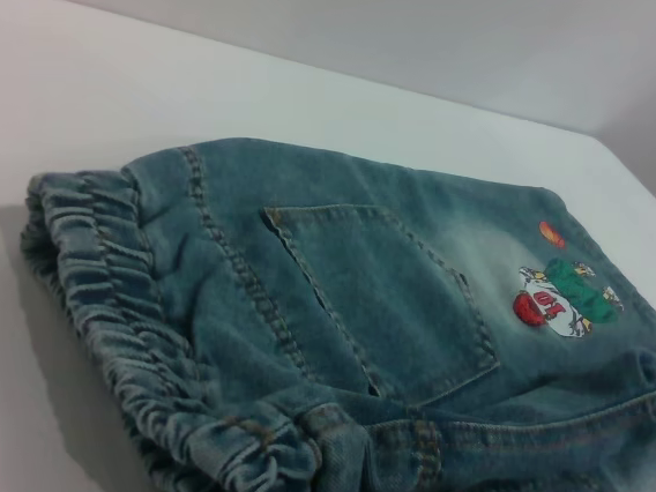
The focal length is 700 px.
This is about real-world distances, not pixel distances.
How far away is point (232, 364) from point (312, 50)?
318 mm

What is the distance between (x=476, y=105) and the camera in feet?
2.271

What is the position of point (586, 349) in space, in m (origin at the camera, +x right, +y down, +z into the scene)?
(0.164, 0.066, 0.454)

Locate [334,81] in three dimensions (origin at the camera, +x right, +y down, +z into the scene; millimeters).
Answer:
(5, -125, 537)

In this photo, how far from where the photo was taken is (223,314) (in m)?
0.273

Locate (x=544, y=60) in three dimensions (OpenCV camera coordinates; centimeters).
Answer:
(20.6, -17.7, 68.0)

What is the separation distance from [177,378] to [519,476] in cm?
13.8

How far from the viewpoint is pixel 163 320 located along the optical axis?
10.13 inches

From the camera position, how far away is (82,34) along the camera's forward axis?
0.380 meters

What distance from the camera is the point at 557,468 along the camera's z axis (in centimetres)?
28.7

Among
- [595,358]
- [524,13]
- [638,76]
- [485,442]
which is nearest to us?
[485,442]

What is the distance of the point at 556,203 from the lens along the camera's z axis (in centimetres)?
60.8

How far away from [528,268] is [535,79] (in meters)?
0.286

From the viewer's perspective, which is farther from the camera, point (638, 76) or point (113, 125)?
point (638, 76)

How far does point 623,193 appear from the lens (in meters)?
0.793

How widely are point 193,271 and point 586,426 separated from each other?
175mm

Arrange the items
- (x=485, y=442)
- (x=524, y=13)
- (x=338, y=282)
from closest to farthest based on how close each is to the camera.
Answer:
(x=485, y=442) → (x=338, y=282) → (x=524, y=13)

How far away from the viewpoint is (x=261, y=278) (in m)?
0.301

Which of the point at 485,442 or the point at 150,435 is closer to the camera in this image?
the point at 150,435

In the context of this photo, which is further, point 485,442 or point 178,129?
point 178,129

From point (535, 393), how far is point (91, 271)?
211 mm

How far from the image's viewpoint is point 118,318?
0.244m

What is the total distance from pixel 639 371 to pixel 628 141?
68.2 centimetres
